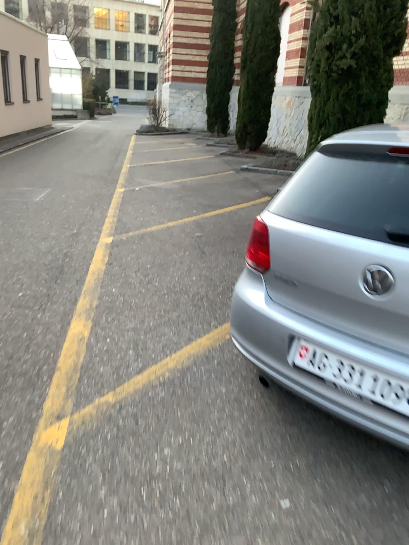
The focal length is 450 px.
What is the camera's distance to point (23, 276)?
3.89m

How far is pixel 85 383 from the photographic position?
251 cm

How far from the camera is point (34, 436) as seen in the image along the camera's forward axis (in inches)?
82.2

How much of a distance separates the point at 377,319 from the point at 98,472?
1296mm

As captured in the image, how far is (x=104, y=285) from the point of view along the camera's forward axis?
150 inches

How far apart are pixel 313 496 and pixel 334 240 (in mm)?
1025

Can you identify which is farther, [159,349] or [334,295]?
[159,349]

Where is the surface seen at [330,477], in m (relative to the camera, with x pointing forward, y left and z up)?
(1.92, -0.54, -0.89)

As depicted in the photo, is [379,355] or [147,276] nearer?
[379,355]

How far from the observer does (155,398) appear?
2416 mm

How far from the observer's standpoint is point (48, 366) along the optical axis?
2650 mm

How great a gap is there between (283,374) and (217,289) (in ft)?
5.60

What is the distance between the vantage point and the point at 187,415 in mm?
2297

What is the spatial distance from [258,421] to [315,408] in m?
0.34

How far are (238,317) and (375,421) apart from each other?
736 millimetres

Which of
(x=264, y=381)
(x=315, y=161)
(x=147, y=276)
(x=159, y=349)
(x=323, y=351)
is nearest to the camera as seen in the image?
(x=323, y=351)

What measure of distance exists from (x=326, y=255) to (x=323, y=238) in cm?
7

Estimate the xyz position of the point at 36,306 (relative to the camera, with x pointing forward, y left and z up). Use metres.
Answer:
(3.38, 1.25, -0.30)

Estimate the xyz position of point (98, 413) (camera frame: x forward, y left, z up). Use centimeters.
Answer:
(227, 53, -73)

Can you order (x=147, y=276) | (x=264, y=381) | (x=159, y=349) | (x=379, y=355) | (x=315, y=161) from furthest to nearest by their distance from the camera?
(x=147, y=276)
(x=159, y=349)
(x=264, y=381)
(x=315, y=161)
(x=379, y=355)

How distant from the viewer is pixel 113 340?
2.96 m

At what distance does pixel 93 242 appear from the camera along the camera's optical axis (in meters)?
4.82

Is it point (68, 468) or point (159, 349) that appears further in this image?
point (159, 349)
